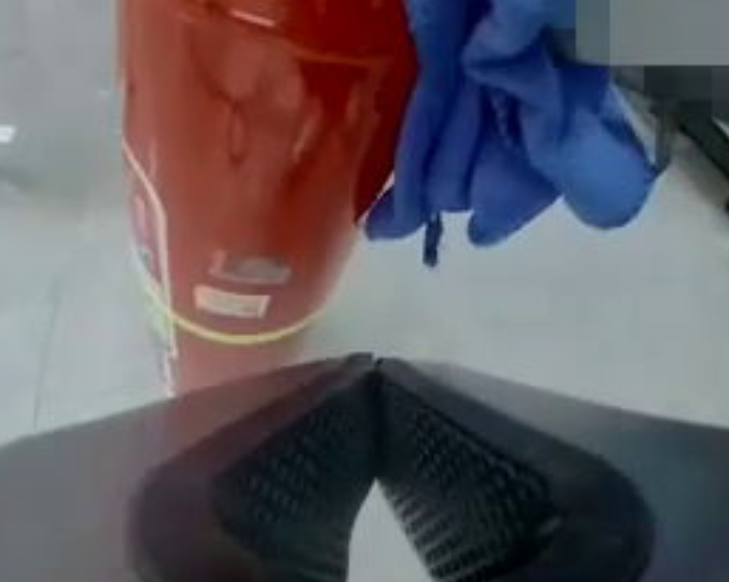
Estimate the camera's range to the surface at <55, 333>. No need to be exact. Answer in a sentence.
The distance from the camera to the surface at <55, 333> is 0.38 metres.
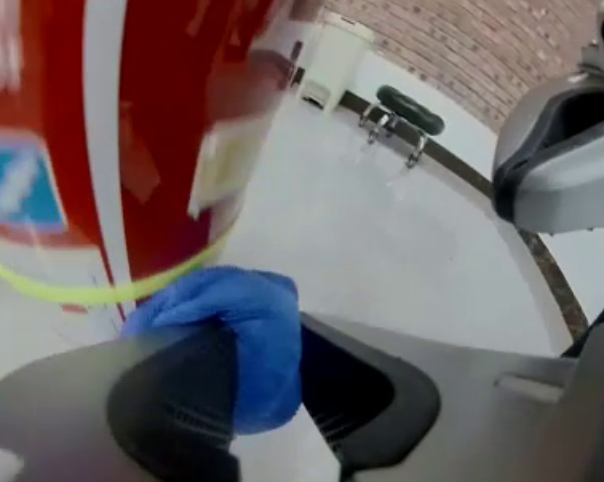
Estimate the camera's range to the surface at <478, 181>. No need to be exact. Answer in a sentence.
The distance from the camera to the surface at <478, 181> is 1.37 metres.
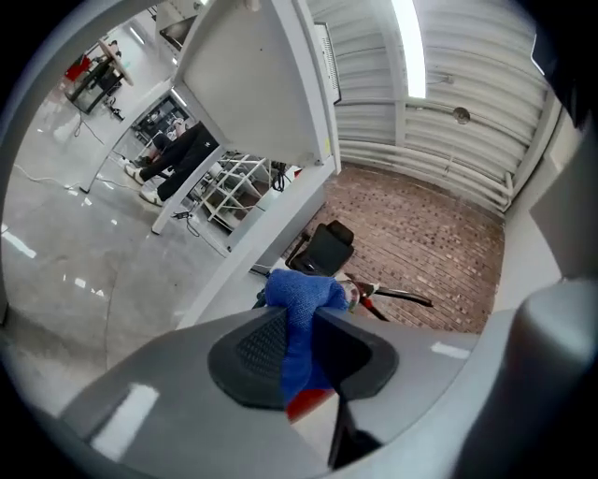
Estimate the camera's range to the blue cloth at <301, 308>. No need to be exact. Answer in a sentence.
The distance from the camera to the blue cloth at <301, 308> is 0.10 metres.
